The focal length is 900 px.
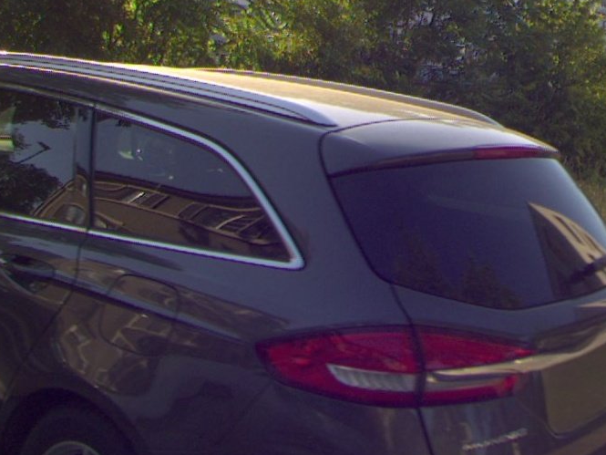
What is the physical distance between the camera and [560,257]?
235 centimetres

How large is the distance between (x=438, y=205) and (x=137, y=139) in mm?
931

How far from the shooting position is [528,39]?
27.9 metres

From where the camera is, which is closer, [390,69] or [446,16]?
[390,69]

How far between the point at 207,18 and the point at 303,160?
684 inches

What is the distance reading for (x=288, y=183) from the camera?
87.7 inches

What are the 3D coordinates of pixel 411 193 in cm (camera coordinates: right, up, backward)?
(27, 8, -222)

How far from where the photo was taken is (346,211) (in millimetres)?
2164

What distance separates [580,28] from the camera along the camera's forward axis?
93.2 ft

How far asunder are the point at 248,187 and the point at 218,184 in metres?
0.19

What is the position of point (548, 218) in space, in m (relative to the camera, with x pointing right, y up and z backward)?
(0.67, 0.02, -2.40)

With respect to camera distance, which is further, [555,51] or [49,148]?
[555,51]

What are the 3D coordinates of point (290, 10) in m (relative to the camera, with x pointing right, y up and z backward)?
(-0.31, 5.34, -22.79)

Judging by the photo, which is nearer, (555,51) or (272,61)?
(272,61)

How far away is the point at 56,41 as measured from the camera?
18.2 meters

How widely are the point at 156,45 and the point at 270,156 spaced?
61.2 feet

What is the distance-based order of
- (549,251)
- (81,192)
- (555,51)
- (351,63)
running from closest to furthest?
(549,251)
(81,192)
(351,63)
(555,51)

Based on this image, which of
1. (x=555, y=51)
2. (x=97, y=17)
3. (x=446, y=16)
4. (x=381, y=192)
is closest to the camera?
(x=381, y=192)

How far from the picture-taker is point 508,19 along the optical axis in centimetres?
2591

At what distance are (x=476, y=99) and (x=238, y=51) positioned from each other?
11.9 m

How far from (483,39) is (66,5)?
42.4 ft

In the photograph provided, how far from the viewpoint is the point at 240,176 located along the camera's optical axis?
2.35m

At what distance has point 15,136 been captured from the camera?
116 inches
